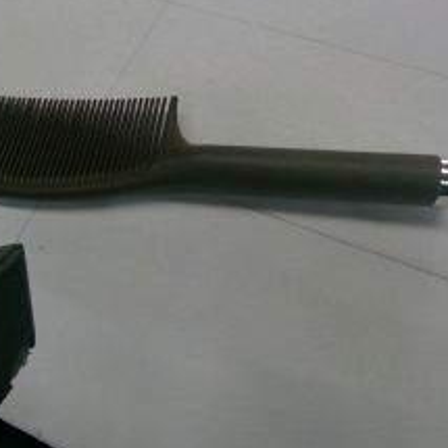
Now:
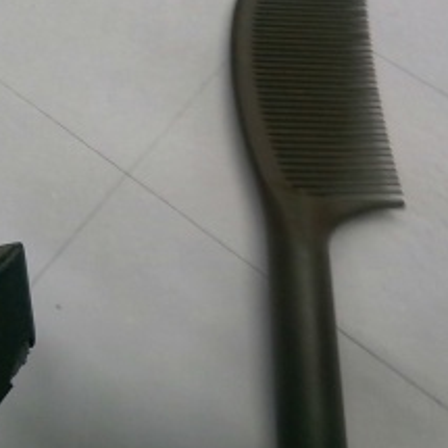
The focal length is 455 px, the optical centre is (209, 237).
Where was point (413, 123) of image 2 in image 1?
[283, 61]
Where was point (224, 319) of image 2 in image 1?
[170, 227]
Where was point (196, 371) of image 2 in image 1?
[158, 268]
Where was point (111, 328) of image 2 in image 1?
[86, 254]
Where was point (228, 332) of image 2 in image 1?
[176, 235]
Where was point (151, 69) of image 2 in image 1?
[79, 71]
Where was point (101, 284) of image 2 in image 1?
[71, 226]
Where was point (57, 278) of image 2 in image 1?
[37, 230]
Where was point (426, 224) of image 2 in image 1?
[308, 125]
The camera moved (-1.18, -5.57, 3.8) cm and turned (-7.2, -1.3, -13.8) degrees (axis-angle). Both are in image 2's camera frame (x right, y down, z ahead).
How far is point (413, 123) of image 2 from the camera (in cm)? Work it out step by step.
In image 1: (283, 61)
Lens distortion: small
Without the rotation = (283, 61) rotated by (7.2, 1.3, 13.8) degrees = (348, 17)
Shift in y = 17 − 123 = -106 px
Pixels from centre = 17 − 237 = -220 px
Depth = (focal length × move down − pixels from centre × move ahead) / shift = (455 × (-5.57) − (-220) × 3.8) / (-106) = (-2534.35 − (-836)) / (-106) = -1698.35 / (-106) = 16.0 cm
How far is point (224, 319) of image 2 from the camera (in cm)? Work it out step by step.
In image 1: (170, 227)
Lens distortion: small
Without the rotation = (170, 227) rotated by (7.2, 1.3, 13.8) degrees = (190, 162)
Shift in y = 162 − 319 = -157 px
Pixels from centre = 162 − 237 = -75 px
Depth = (focal length × move down − pixels from centre × move ahead) / shift = (455 × (-5.57) − (-75) × 3.8) / (-157) = (-2534.35 − (-285)) / (-157) = -2249.35 / (-157) = 14.3 cm
